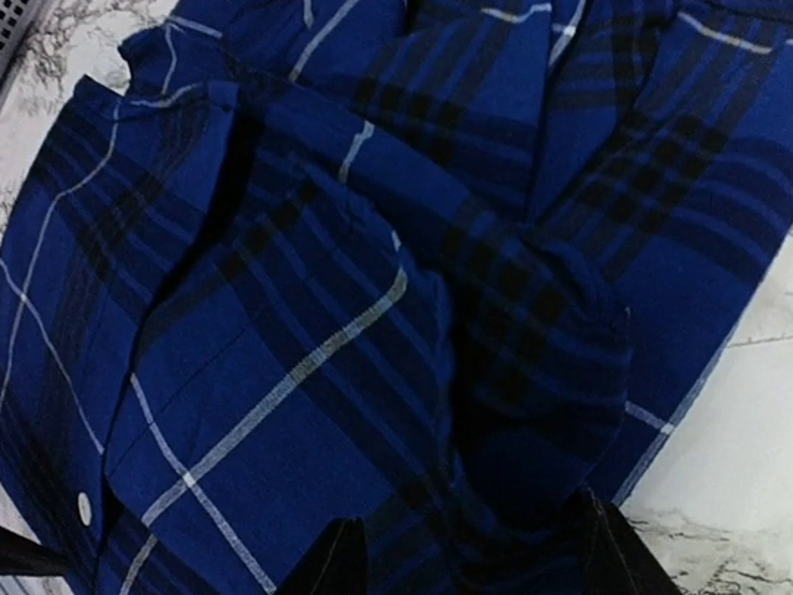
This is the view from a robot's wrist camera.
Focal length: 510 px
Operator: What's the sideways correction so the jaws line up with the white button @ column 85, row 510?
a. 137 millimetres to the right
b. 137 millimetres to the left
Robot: b.
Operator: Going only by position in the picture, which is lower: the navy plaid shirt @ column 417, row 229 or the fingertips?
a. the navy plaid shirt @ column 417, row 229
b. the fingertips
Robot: b.
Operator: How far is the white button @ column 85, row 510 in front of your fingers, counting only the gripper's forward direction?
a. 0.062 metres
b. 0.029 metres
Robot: b.
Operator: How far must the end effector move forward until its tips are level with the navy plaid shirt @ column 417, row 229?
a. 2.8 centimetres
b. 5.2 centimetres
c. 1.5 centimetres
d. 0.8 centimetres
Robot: b.
